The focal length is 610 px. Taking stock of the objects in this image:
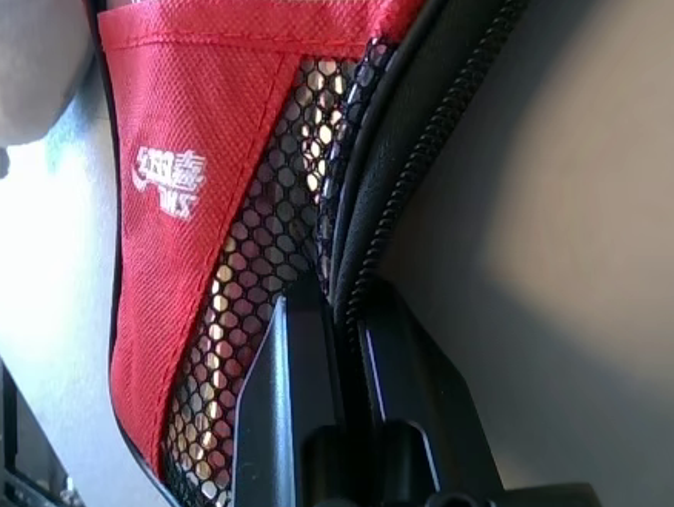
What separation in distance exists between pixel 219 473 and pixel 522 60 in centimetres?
10.9

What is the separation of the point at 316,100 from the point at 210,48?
32 millimetres

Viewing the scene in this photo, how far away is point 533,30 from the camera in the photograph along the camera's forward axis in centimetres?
11.3

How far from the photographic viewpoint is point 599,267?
10.9 cm

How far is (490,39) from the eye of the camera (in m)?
0.096

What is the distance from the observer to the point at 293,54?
130mm

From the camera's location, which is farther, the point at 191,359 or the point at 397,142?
the point at 191,359

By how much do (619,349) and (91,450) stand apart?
216mm

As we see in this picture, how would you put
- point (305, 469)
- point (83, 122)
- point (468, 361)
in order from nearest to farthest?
point (305, 469) < point (468, 361) < point (83, 122)

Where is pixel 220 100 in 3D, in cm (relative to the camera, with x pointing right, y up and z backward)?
(-2.7, 3.5, -13.9)

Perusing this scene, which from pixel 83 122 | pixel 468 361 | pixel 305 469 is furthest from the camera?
pixel 83 122

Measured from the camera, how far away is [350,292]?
0.110m

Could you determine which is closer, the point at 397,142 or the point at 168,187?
the point at 397,142

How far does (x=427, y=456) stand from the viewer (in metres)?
0.081

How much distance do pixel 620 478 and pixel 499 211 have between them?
5.5 cm

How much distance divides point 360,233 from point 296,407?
3.4 centimetres

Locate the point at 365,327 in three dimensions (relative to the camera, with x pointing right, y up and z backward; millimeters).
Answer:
(5, -13, -107)

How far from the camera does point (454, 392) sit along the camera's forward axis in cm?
9.2

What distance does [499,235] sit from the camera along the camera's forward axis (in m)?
0.120

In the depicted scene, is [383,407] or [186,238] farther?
[186,238]

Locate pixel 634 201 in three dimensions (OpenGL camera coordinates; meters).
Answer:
(0.051, 0.009, -0.103)

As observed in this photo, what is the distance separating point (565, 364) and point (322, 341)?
49mm

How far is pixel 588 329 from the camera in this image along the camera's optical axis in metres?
0.112
